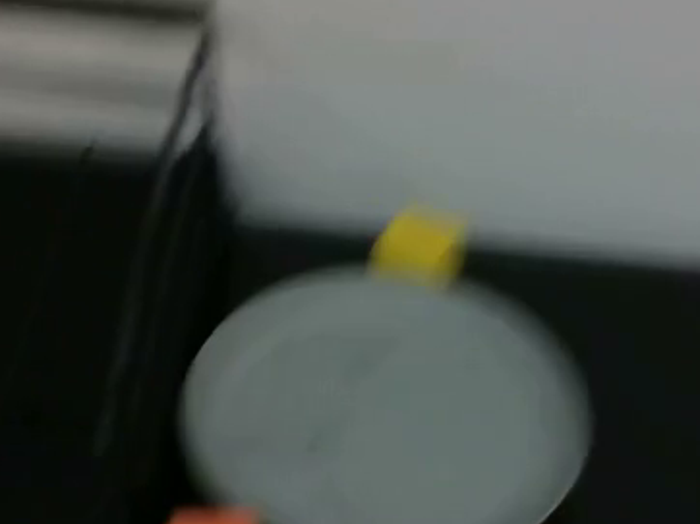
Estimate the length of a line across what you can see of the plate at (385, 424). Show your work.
Real span ~ 20.9 cm
Edges: (184, 388), (587, 461)
Span in pixels = sqrt((587 - 184)**2 + (461 - 388)**2) = 410 px
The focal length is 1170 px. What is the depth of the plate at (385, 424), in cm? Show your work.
Distance = focal length * real span / span in pixels = 1170 * 20.9 / 410 = 59.6 cm
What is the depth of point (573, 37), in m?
0.651
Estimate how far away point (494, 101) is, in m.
0.684
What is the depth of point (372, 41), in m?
0.656
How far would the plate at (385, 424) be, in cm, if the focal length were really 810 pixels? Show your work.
Distance = focal length * real span / span in pixels = 810 * 20.9 / 410 = 41.3 cm
